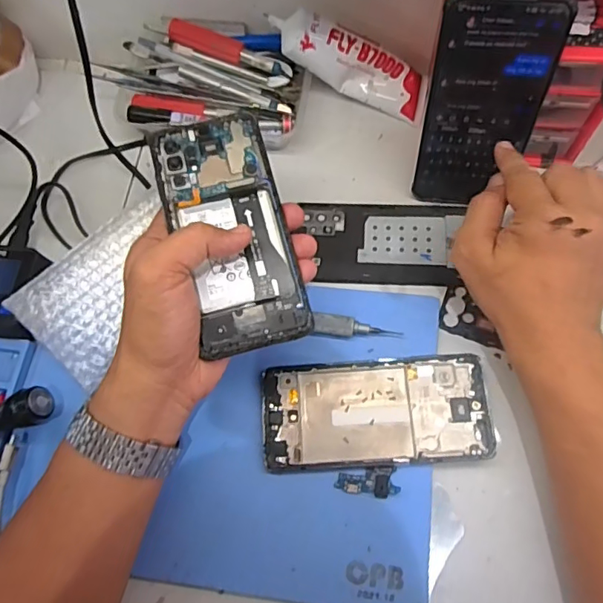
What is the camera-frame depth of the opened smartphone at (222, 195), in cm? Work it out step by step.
Opposite edges: (201, 122), (260, 348)
True size across the view: about 15.1 cm
Size in pixels = sqrt((260 - 201)^2 + (348 - 122)^2) = 234 px
Focal length: about 530 px
Depth = focal length * true size / size in pixels = 530 * 15.1 / 234 = 34.2 cm
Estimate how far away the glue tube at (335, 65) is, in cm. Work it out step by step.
Opposite edges: (266, 15), (421, 93)
True size across the view: about 15.0 cm
Size in pixels = sqrt((421 - 266)^2 + (93 - 15)^2) = 174 px
Depth = focal length * true size / size in pixels = 530 * 15.0 / 174 = 45.7 cm
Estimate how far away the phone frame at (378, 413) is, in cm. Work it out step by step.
Opposite edges: (261, 422), (487, 405)
True size across the view: about 16.3 cm
Size in pixels = sqrt((487 - 261)^2 + (422 - 405)^2) = 227 px
Depth = focal length * true size / size in pixels = 530 * 16.3 / 227 = 38.1 cm
